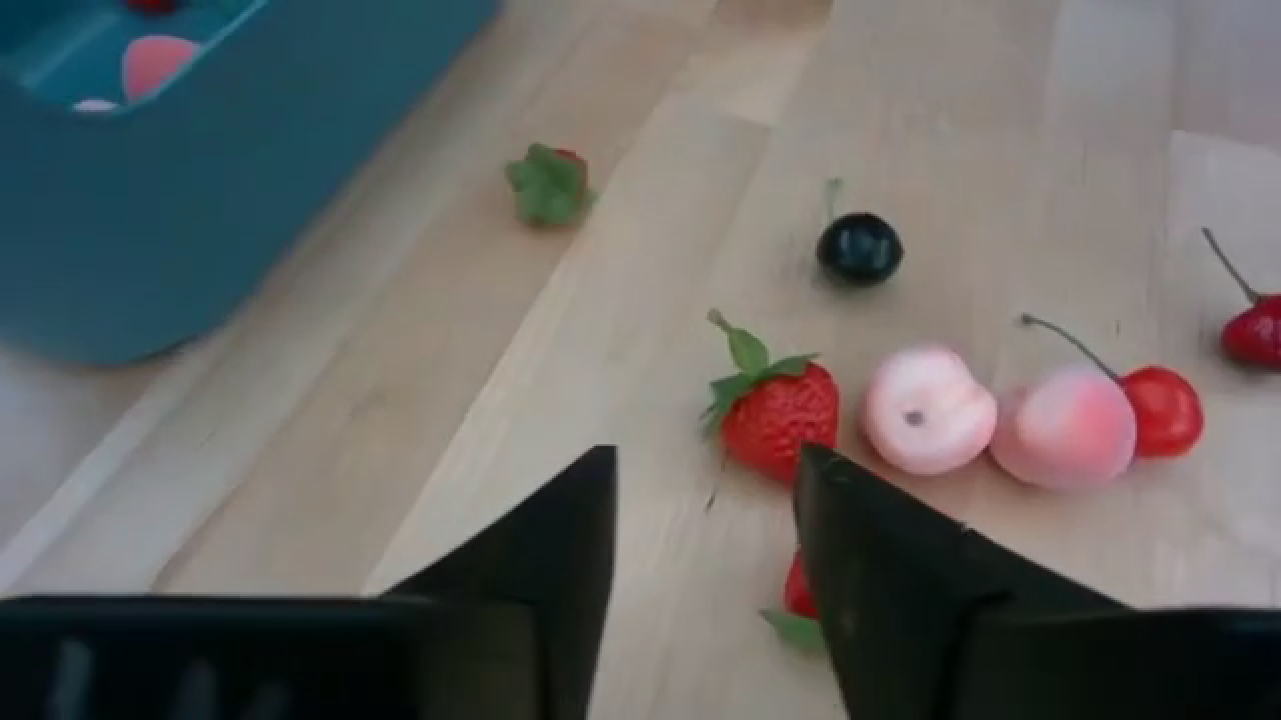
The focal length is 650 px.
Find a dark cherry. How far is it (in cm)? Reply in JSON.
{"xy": [859, 249], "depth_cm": 19.6}
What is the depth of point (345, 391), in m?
0.194
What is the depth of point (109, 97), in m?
0.256
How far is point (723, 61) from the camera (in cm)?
26.9
